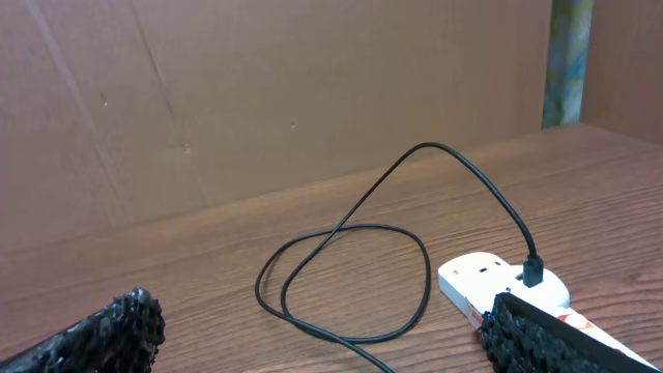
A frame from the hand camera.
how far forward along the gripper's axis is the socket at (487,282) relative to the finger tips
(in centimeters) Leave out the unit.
16.8
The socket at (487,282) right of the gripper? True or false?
true
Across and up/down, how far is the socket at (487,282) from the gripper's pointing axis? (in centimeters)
right 14.3 and down 13.5
